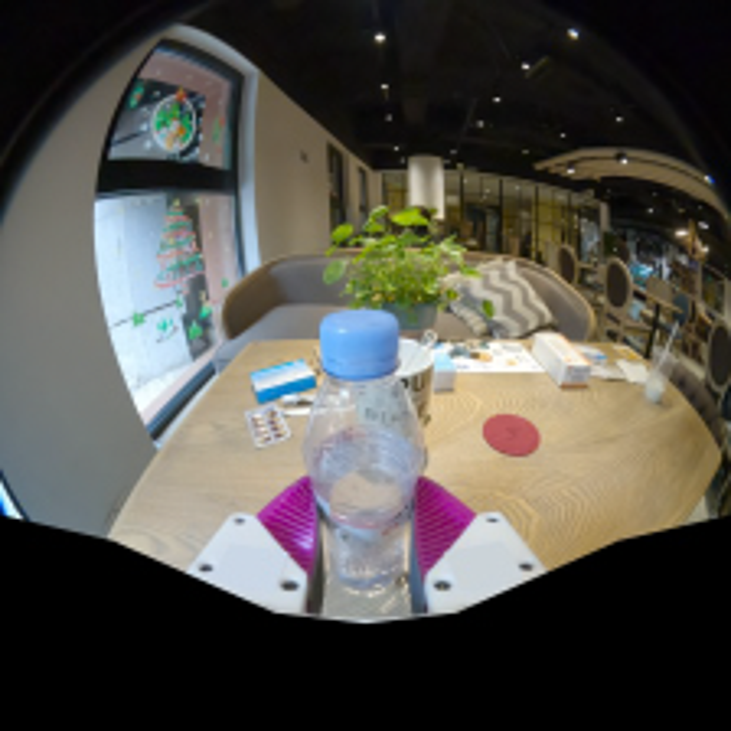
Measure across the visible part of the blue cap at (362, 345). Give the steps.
Real size ≈ 2.5 cm
Opposite edges: (321, 345), (396, 345)
Size in pixels = 396 - 321 = 75 px
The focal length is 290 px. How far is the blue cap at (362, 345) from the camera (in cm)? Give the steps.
Distance from the camera = focal length × real size / size in pixels = 290 × 2.5 / 75 = 9.7 cm
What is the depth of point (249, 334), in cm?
120.8
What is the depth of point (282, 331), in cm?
120.9
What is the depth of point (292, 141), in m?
1.868
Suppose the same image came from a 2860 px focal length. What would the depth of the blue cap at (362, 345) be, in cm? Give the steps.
Distance from the camera = focal length × real size / size in pixels = 2860 × 2.5 / 75 = 95.3 cm
